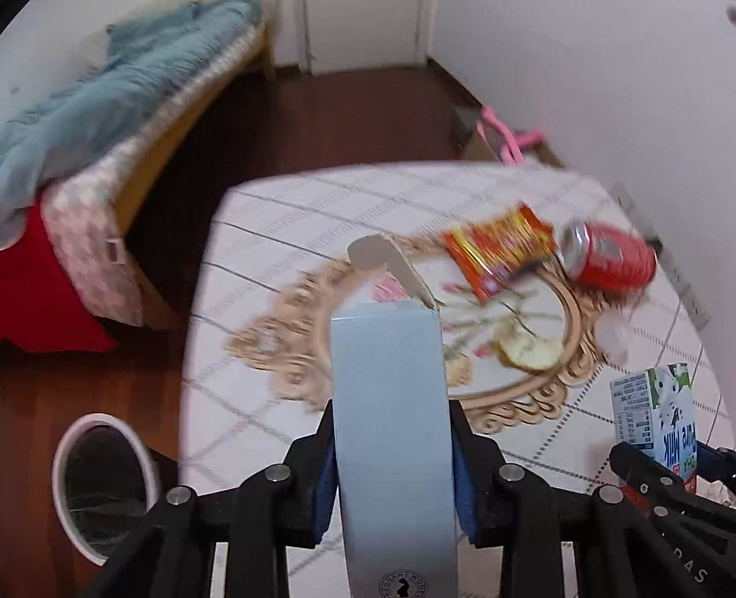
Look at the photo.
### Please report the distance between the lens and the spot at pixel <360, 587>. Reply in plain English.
Estimated at 7.5 centimeters.

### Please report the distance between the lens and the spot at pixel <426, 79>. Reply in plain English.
Estimated at 190.6 centimeters.

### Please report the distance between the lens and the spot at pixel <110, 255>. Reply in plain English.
Estimated at 50.2 centimeters.

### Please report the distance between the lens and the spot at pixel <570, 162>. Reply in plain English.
Estimated at 87.8 centimeters.

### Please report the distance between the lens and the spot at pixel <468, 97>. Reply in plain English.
Estimated at 157.9 centimeters.

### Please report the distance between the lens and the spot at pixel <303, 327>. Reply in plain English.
Estimated at 29.6 centimeters.

